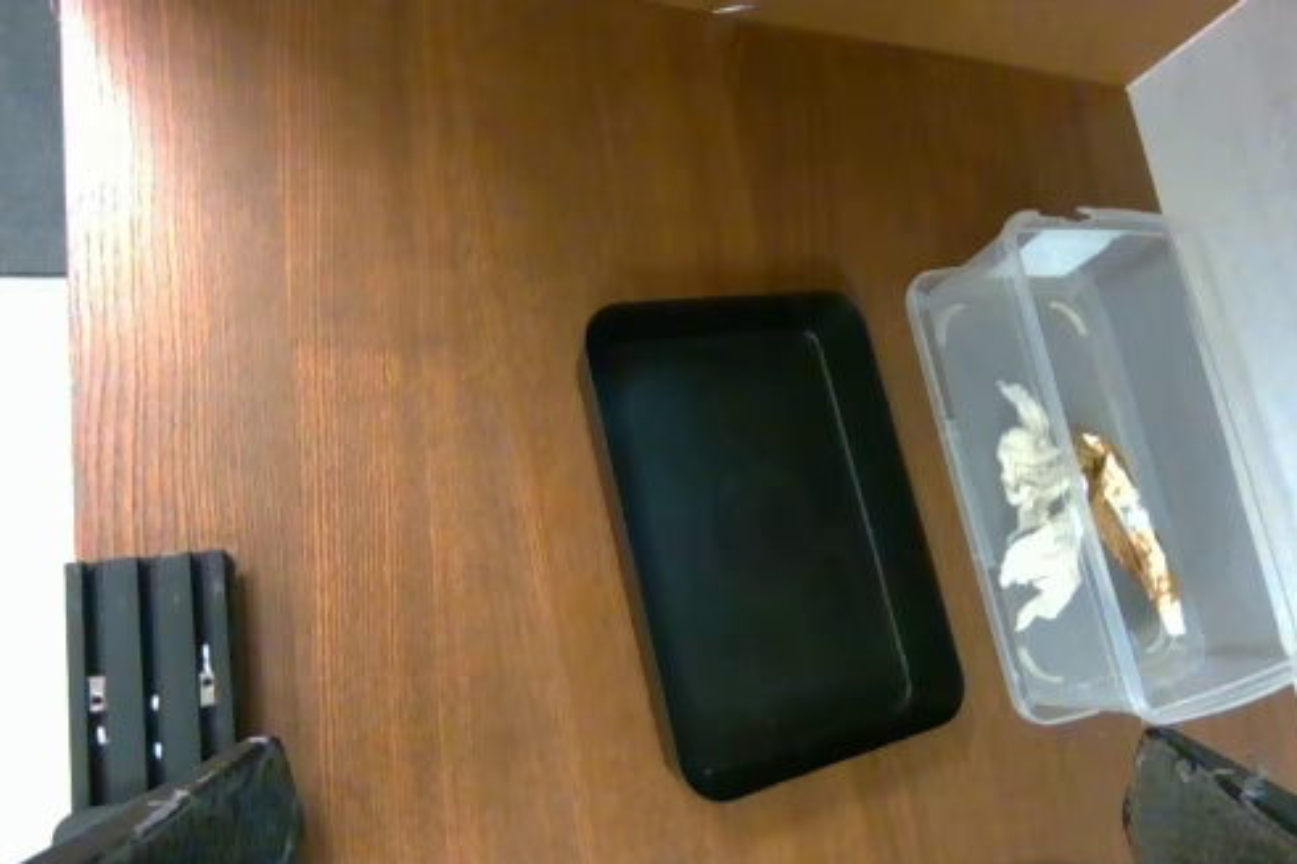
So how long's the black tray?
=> roughly 28.4 cm
